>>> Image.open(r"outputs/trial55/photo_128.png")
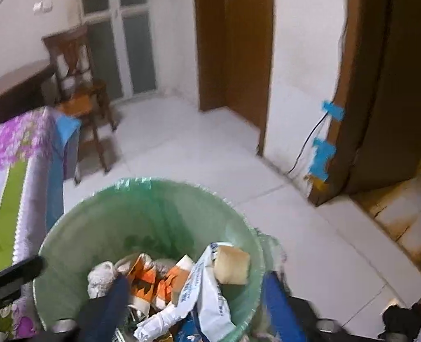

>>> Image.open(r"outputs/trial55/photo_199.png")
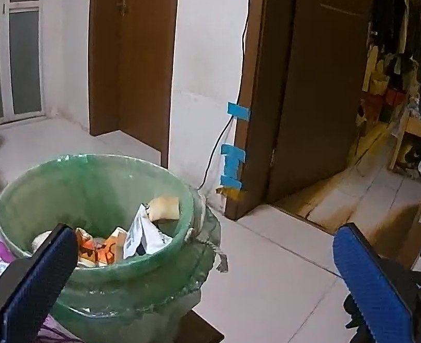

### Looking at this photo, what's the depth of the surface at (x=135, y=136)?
roughly 227.9 centimetres

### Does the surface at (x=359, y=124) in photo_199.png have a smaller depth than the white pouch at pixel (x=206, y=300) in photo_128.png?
no

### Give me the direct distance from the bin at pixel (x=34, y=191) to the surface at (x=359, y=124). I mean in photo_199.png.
roughly 223.9 centimetres

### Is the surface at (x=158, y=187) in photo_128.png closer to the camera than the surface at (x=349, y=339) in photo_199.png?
yes

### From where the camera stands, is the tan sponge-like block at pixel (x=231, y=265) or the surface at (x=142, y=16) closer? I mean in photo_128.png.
the tan sponge-like block at pixel (x=231, y=265)

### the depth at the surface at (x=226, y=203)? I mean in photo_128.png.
roughly 27.8 centimetres

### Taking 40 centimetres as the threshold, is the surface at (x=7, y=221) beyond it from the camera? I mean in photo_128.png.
no

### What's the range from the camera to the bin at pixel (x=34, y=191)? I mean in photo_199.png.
roughly 37.7 centimetres

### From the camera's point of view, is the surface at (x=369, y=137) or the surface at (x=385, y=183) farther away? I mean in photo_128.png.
the surface at (x=385, y=183)

